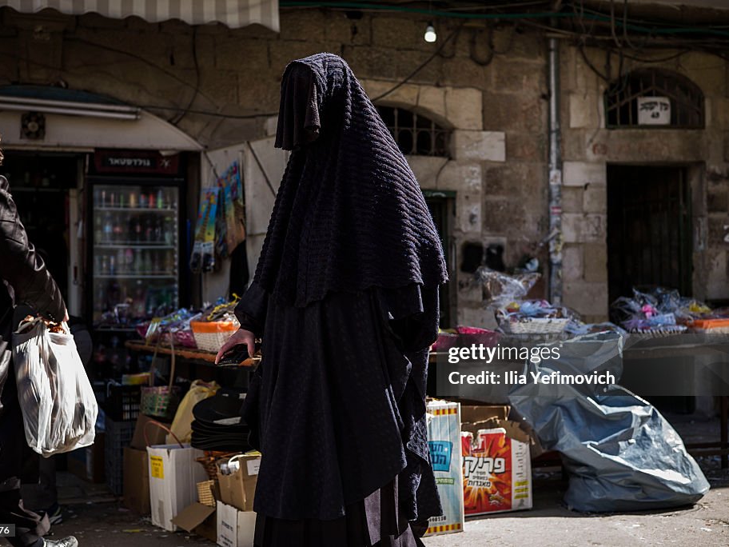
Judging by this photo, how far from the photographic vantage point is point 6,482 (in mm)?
3402

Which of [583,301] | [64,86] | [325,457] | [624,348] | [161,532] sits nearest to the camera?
[325,457]

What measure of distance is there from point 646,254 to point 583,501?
5.44 metres

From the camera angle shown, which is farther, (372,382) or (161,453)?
(161,453)

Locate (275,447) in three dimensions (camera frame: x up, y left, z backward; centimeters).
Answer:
(-55, 28, -281)

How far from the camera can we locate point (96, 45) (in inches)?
300

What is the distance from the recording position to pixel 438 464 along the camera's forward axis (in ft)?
15.6

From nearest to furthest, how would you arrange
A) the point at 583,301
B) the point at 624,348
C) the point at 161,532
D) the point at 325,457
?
the point at 325,457
the point at 161,532
the point at 624,348
the point at 583,301

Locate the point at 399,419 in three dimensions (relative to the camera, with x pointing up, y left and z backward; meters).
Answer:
(-0.47, -0.11, -2.84)

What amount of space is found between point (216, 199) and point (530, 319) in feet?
10.5

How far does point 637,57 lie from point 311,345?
7.31 meters

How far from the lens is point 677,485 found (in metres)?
5.11

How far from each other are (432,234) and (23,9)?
475 cm

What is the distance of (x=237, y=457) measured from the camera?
4.47m

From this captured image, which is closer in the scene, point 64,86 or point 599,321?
point 64,86

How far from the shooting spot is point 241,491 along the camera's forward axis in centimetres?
439

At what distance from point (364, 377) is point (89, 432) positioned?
160 cm

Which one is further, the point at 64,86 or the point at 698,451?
the point at 64,86

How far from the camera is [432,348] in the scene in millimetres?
5387

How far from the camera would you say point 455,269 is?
8626mm

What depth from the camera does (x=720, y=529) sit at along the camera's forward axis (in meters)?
4.76

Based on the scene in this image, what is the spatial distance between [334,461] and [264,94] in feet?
19.3

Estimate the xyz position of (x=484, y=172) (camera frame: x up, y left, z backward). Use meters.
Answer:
(1.00, -1.18, -8.72)
